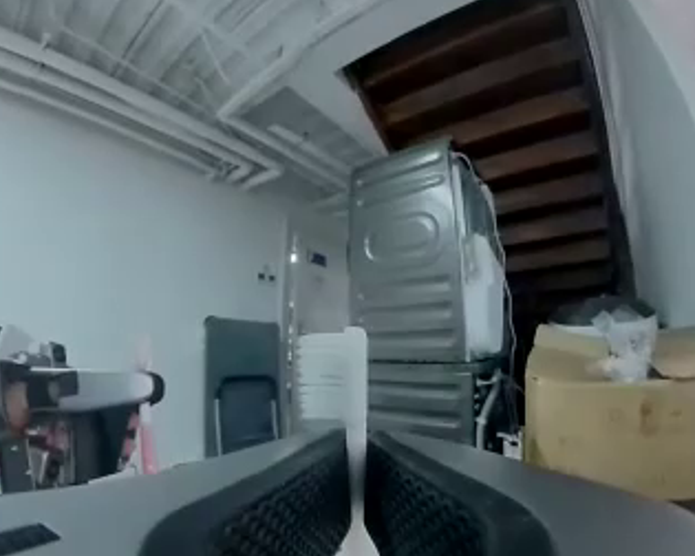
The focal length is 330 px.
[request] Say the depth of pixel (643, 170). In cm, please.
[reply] 126.3 cm
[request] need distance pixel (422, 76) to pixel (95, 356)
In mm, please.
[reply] 2472 mm
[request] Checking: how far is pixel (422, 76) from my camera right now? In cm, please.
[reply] 167.2 cm
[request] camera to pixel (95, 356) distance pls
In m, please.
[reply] 1.695 m
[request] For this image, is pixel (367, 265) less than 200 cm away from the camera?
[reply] yes
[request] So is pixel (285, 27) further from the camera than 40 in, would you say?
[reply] yes
